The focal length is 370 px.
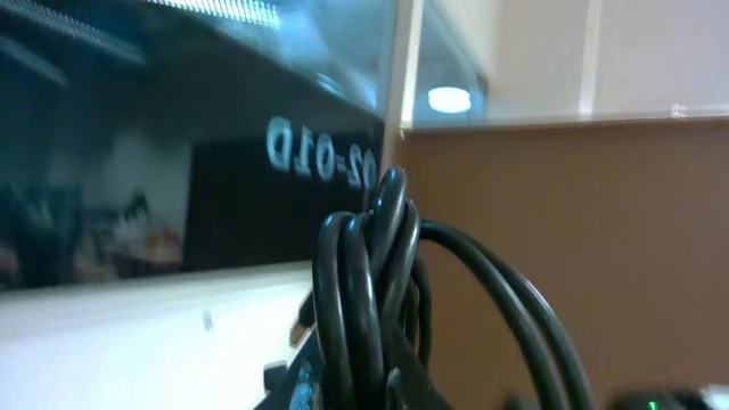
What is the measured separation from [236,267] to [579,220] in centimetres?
73.0

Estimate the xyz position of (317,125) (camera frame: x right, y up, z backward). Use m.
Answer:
(-0.111, 0.184, -0.855)

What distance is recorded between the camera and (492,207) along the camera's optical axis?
0.926 metres

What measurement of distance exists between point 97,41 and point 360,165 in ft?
2.125

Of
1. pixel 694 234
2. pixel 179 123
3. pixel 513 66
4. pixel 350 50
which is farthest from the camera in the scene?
pixel 513 66

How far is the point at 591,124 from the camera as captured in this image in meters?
0.809

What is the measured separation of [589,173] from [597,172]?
15 millimetres

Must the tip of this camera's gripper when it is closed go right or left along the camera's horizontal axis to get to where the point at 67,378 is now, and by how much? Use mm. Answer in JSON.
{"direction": "left", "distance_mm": 356}

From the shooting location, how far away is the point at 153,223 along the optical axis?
0.552m

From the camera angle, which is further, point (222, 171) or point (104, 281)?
point (222, 171)

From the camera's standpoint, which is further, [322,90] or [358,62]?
[358,62]

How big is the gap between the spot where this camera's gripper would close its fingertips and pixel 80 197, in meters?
0.525

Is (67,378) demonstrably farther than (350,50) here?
No

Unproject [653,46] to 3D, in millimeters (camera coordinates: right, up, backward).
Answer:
(1364, 755, -1732)

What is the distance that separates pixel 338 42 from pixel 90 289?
72.3 centimetres

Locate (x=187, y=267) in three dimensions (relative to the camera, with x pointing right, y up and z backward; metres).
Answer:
(-0.291, -0.101, -0.603)

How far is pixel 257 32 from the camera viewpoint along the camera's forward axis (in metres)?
0.695

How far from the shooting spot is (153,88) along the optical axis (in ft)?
1.774

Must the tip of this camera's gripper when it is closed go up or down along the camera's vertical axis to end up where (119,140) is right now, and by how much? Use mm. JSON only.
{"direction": "up", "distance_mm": 123}

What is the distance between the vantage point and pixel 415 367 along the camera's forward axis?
0.067 meters

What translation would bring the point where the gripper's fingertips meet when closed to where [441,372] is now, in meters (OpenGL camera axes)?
(0.203, -0.410, -0.881)

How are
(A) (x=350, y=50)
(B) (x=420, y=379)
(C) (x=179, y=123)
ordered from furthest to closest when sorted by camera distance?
(A) (x=350, y=50) > (C) (x=179, y=123) > (B) (x=420, y=379)

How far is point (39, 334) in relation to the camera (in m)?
0.417

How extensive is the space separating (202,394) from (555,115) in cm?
198.9

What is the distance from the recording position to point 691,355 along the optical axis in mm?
698

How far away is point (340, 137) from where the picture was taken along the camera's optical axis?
93.0 cm

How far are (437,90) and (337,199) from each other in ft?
3.066
